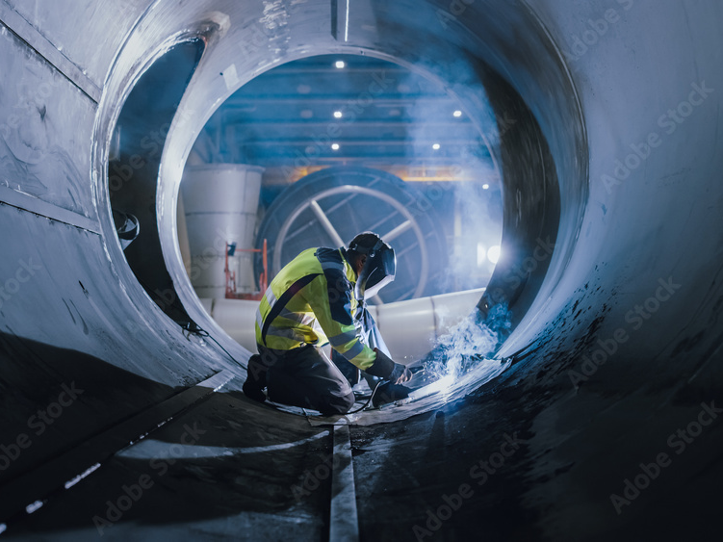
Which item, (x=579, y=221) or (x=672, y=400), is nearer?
(x=672, y=400)

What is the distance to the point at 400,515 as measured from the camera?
1515 mm

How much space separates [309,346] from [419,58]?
236 cm

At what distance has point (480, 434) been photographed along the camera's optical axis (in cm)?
207

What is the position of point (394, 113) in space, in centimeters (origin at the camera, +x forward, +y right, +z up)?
(891, 52, 249)

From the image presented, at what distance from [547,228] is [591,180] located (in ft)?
3.11

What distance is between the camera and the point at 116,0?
251cm

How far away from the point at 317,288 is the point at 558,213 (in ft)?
5.09

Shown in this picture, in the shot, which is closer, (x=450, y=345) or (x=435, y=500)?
(x=435, y=500)

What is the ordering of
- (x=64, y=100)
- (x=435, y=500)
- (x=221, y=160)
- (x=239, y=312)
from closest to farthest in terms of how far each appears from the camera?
(x=435, y=500) < (x=64, y=100) < (x=239, y=312) < (x=221, y=160)

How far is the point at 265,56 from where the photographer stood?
4495 millimetres

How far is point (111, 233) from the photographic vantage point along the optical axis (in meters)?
3.01

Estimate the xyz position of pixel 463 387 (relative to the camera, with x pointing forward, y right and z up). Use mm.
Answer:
(3193, 582, -662)

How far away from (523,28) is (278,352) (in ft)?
7.67

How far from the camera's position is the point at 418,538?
1.37 m

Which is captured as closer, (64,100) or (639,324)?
(639,324)

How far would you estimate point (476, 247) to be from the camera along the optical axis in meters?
9.72

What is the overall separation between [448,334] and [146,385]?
12.5ft

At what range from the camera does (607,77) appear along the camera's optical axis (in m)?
2.36

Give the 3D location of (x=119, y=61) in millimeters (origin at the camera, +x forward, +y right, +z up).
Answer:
(2834, -1174, 1024)

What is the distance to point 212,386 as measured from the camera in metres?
3.17

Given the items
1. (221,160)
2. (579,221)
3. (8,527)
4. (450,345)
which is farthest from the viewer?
(221,160)

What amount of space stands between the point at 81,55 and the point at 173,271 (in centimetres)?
196
